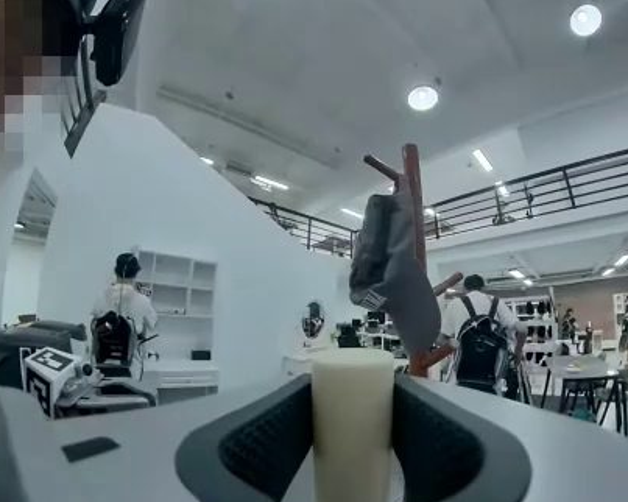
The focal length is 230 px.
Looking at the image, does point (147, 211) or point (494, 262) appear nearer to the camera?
point (147, 211)

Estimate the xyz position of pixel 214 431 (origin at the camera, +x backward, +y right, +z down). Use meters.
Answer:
(-0.058, -0.031, 0.052)

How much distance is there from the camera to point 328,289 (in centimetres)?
390.2

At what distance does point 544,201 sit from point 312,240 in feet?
16.39

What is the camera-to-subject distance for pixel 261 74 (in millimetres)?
4022

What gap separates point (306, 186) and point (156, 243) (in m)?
5.33

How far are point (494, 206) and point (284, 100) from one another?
464.3 centimetres

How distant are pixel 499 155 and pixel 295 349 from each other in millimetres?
5618

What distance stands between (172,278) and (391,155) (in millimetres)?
5246

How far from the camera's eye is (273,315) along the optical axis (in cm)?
315.7

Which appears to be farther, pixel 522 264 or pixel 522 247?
pixel 522 264

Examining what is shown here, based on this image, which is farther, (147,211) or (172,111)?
(172,111)

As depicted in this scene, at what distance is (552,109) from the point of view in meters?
2.49

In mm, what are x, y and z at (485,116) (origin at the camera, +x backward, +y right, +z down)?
(-3497, 3183, -2703)

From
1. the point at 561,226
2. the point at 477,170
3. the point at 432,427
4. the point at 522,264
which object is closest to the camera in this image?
the point at 432,427

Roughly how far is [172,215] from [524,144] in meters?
5.74

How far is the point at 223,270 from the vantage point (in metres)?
2.83

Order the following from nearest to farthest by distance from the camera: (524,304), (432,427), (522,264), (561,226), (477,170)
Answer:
(432,427) < (561,226) < (524,304) < (522,264) < (477,170)

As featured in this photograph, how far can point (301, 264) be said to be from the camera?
363.9 centimetres

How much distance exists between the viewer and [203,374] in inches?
86.29

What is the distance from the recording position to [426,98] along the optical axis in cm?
327.6

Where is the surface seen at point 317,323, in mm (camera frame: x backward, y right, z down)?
(-3594, 31, 1130)

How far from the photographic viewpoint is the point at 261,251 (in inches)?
126.90
